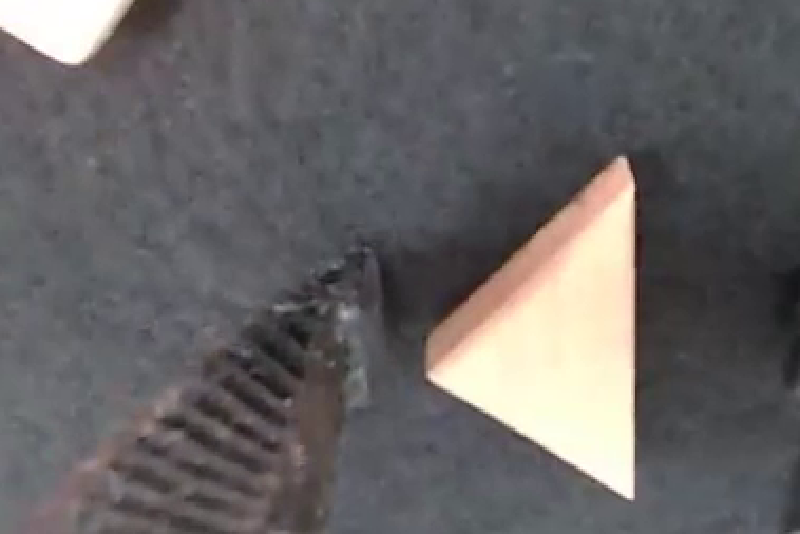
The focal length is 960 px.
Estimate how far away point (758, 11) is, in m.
0.100
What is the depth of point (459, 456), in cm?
13.3
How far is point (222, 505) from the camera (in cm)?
8.5
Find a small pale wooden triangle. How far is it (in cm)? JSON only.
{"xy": [532, 351], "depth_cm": 11.8}
